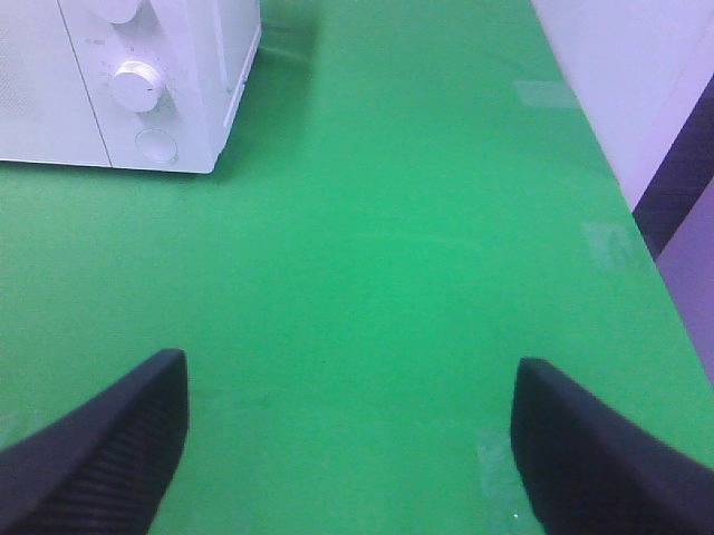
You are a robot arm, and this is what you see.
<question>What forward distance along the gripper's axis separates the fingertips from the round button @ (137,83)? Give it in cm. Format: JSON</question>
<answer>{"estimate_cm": 34.7}</answer>
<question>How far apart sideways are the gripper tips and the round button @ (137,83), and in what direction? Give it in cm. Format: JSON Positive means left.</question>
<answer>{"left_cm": 16.0}</answer>
